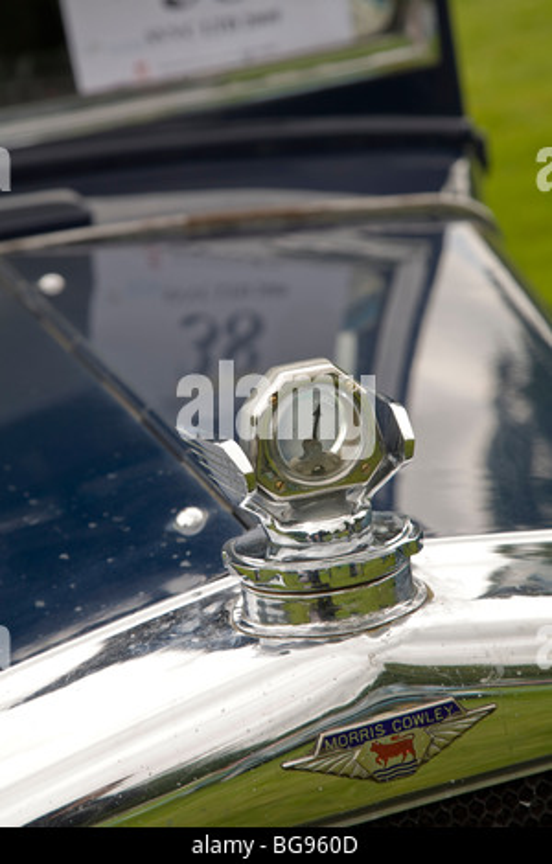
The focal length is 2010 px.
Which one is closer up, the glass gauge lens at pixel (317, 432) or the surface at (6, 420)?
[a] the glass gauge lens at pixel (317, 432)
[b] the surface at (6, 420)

a

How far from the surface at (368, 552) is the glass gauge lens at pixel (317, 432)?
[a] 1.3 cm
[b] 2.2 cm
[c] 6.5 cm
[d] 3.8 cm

c

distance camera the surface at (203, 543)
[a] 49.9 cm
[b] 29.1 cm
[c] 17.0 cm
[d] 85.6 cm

d

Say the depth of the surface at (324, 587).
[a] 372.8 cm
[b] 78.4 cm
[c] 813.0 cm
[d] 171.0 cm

b

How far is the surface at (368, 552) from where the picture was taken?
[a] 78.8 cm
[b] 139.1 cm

a

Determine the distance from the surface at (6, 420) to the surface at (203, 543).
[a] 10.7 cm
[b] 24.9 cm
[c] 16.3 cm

c

